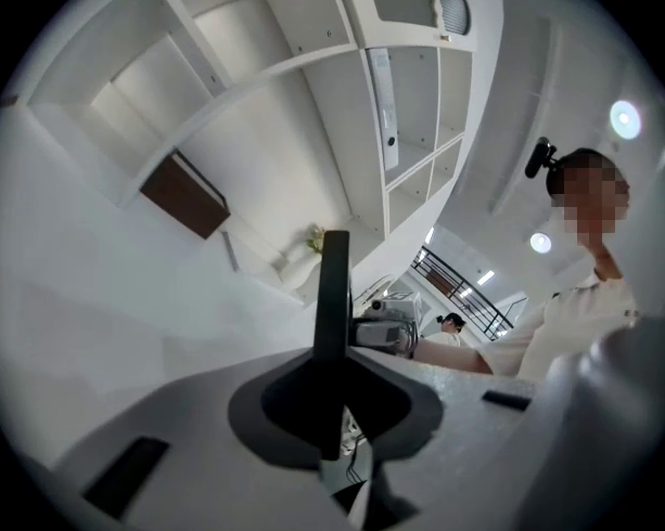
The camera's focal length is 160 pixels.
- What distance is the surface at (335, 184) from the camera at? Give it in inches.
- approximately 27 in
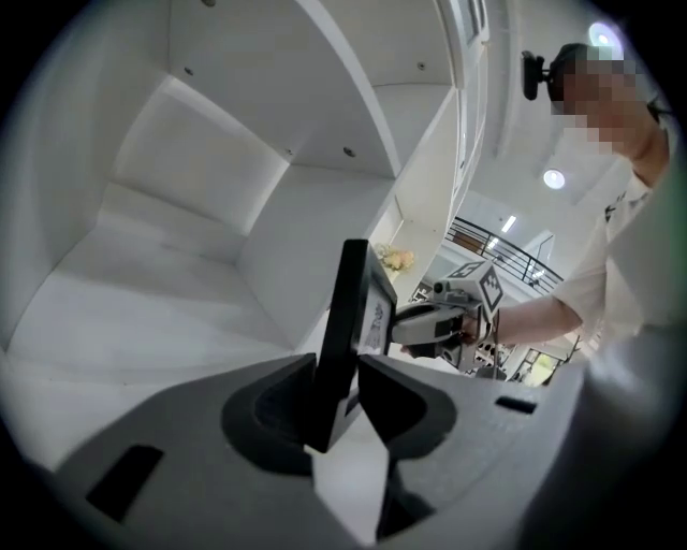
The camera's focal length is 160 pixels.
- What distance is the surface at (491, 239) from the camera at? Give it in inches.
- approximately 145 in
